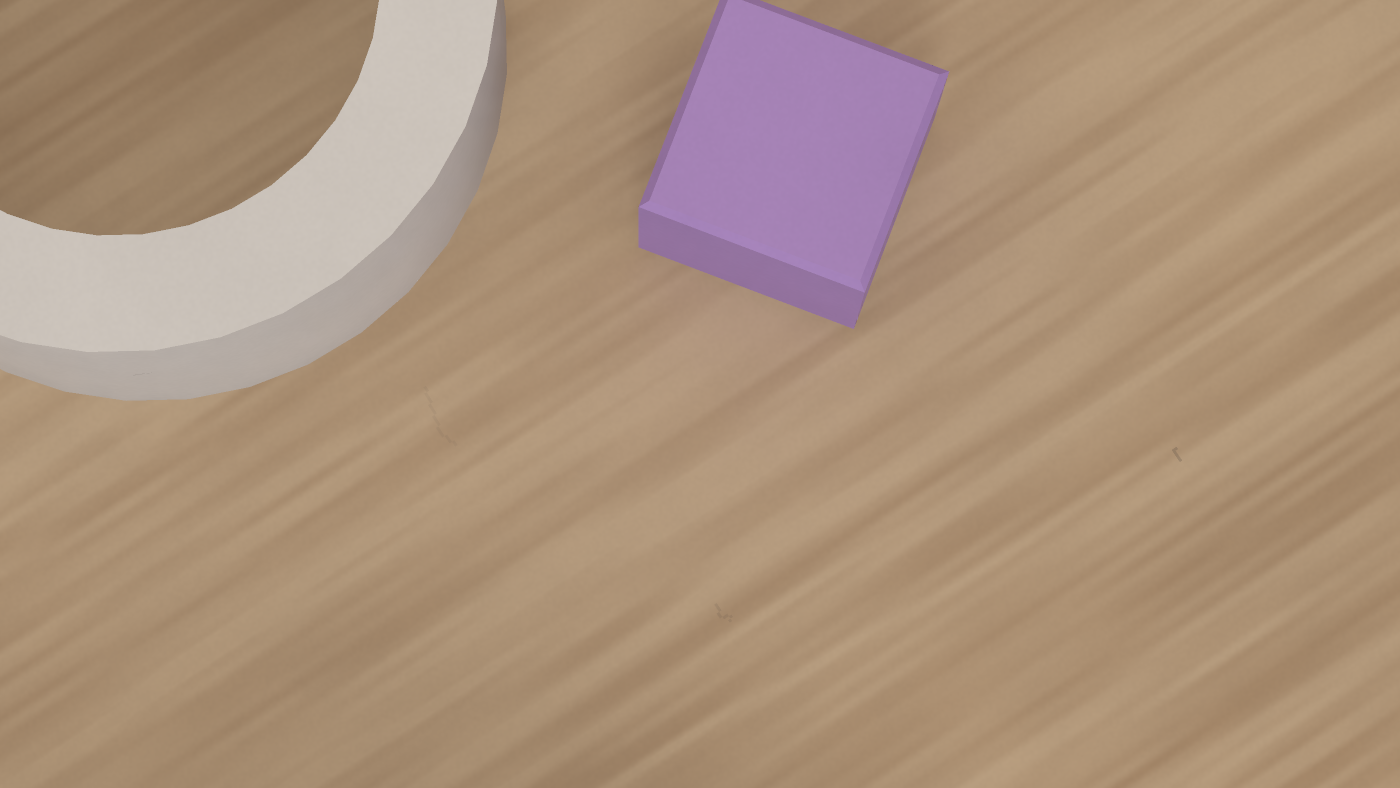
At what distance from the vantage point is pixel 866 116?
0.648 meters

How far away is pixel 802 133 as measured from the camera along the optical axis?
25.50 inches

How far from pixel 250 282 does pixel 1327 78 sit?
0.175 metres

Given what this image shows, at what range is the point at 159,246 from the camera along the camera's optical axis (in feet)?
2.071

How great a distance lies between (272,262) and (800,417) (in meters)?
0.092

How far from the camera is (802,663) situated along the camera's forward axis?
26.46 inches

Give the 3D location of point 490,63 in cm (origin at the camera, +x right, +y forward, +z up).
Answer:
(-3.1, 64.3, 4.8)

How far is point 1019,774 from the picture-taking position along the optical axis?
67.0 centimetres

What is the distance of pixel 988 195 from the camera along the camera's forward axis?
683 mm

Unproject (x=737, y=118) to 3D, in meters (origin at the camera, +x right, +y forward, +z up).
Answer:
(0.006, 0.648, 0.041)

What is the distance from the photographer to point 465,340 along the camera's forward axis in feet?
2.226

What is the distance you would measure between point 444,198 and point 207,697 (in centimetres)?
8.6

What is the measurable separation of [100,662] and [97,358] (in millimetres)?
58

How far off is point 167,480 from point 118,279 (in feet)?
0.175

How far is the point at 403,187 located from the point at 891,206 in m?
0.072

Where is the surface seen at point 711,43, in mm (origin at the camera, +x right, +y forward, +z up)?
(2, 650, 52)

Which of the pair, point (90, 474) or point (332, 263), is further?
point (90, 474)

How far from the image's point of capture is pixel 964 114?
26.96 inches

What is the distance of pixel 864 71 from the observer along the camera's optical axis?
0.649 m
